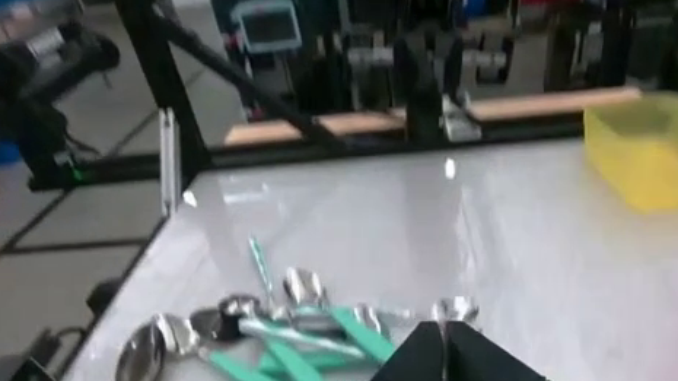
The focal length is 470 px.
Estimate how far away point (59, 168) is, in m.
0.739
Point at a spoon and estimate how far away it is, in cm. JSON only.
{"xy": [140, 364], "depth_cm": 40.5}
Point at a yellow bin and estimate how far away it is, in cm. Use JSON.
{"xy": [665, 177], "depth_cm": 50.9}
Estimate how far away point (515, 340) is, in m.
0.415
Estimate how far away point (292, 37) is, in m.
2.517
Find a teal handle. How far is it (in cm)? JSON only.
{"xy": [248, 377], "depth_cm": 39.6}
